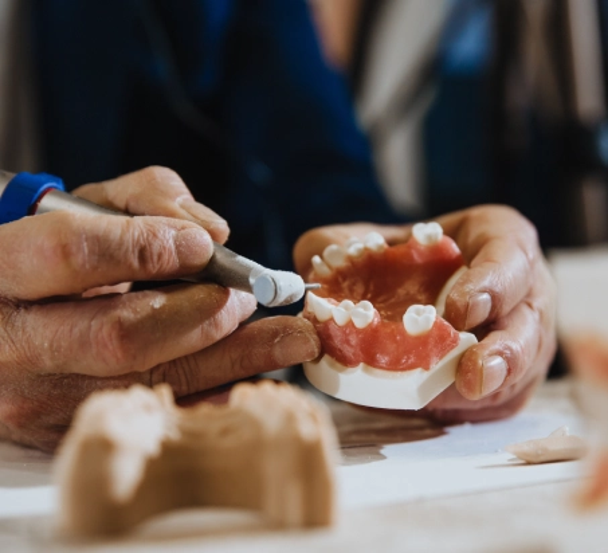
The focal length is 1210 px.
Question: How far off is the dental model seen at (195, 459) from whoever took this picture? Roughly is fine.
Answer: approx. 11 in

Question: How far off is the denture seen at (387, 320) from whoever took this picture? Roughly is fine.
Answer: approx. 15 in

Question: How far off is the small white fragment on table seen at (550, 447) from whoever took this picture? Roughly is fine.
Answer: approx. 13 in

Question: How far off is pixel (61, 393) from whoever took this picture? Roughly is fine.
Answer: approx. 14 in

